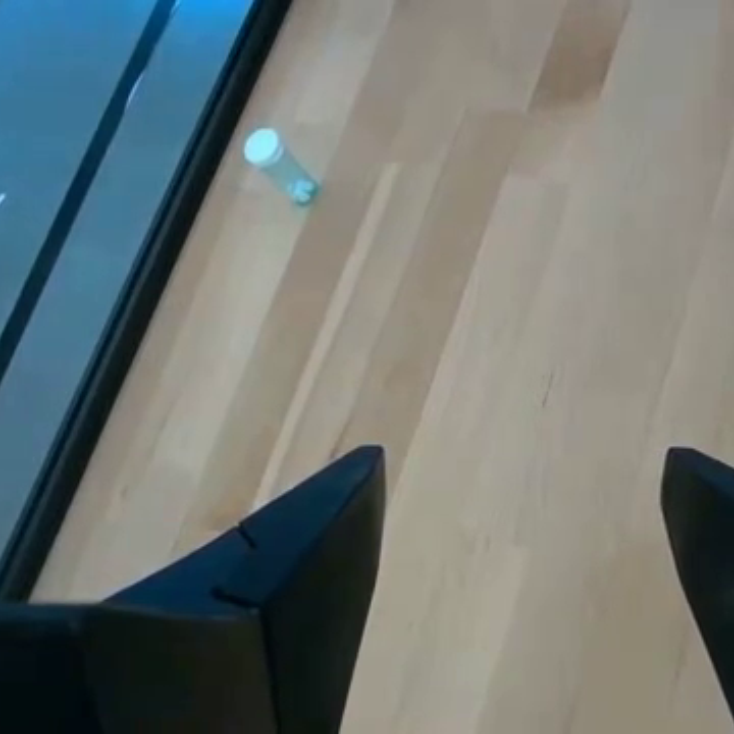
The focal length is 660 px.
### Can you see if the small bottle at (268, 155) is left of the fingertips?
Yes.

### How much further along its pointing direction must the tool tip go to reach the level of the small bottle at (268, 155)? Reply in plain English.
Looking down the gripper's axis, the fingertips are behind the small bottle at (268, 155) by 14.7 inches.

